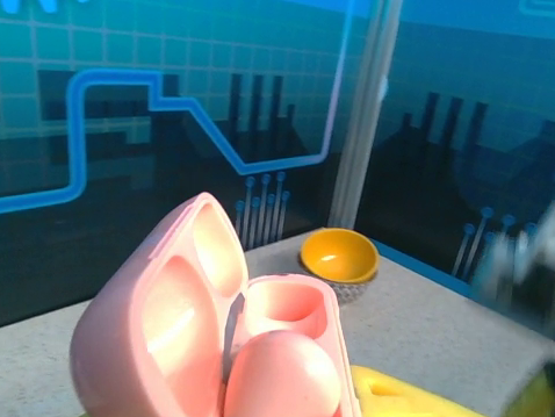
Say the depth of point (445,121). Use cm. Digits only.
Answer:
79.2
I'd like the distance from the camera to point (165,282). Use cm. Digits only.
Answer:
6.4
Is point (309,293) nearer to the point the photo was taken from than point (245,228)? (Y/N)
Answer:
Y
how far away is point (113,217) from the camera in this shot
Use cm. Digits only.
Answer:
59.0
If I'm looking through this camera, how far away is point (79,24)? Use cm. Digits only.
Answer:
48.6
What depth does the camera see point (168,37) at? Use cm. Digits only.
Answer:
56.4
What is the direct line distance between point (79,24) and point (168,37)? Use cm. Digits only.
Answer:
11.1
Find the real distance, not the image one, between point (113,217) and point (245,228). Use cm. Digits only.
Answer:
25.0
